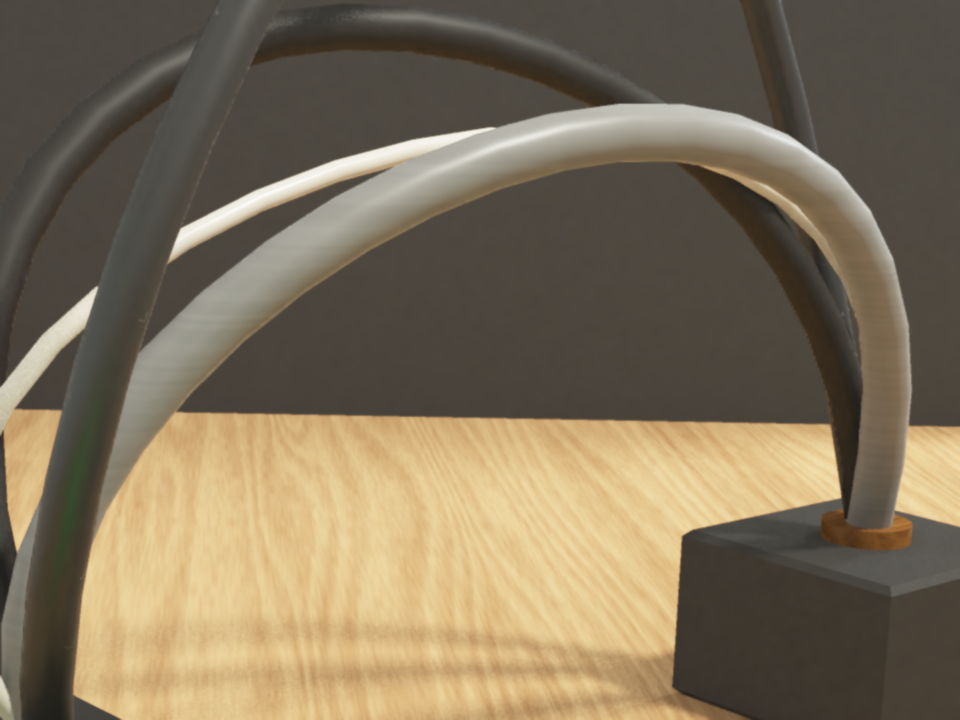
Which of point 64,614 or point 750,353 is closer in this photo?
point 64,614

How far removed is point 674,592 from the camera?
69.8 cm

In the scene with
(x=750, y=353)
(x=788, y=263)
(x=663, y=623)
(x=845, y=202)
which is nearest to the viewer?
(x=845, y=202)

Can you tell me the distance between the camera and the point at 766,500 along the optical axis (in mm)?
831

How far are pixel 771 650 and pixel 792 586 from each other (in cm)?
2.0

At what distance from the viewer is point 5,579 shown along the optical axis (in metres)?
0.41

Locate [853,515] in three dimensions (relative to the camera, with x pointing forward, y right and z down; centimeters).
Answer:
(58.0, 10.2, 4.3)

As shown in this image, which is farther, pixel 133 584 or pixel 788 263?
pixel 133 584

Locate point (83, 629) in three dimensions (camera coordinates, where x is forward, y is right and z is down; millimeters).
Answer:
(631, -118, 80)

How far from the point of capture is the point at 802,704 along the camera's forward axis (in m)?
0.56

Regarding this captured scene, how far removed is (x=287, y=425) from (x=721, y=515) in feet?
0.71

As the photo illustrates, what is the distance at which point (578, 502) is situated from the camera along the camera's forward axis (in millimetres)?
814

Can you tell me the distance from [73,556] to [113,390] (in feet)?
0.10

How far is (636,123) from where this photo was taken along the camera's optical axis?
45.0 cm

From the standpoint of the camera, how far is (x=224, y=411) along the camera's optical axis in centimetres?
94.8

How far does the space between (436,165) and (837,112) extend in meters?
0.56

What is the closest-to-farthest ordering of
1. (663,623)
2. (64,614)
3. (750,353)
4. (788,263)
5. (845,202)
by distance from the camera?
1. (64,614)
2. (845,202)
3. (788,263)
4. (663,623)
5. (750,353)

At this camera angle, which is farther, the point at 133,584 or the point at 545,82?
the point at 133,584

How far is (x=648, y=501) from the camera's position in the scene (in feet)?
2.69

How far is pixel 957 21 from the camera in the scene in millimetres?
957

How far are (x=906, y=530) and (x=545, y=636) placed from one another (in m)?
0.12

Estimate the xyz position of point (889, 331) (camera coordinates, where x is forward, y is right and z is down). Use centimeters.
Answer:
(53.4, 10.3, -0.7)
